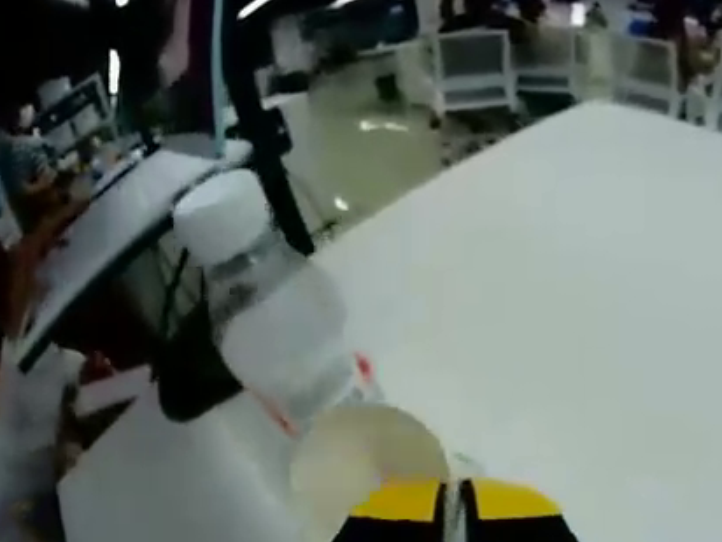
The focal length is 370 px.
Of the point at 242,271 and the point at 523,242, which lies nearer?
the point at 242,271

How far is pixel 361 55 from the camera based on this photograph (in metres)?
3.635

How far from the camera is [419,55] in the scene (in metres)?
3.284

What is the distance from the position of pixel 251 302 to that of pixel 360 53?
4252 mm

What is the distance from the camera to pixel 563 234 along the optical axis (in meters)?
0.326

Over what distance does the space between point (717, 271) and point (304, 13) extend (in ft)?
14.465

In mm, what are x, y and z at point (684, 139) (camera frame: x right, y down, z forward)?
(576, -277, 467)

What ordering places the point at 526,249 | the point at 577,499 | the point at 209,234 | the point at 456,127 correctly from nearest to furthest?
the point at 209,234 → the point at 577,499 → the point at 526,249 → the point at 456,127

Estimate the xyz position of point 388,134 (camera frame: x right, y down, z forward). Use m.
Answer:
(0.203, -1.246, 3.226)

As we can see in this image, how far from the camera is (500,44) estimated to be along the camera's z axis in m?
1.749

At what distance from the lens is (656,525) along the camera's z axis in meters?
0.113

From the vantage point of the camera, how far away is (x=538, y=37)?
208.6cm

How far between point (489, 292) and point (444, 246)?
0.270 ft

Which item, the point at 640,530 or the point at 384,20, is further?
the point at 384,20

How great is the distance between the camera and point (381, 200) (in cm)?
217.8

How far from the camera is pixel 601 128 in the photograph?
542mm

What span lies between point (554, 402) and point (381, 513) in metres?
0.167
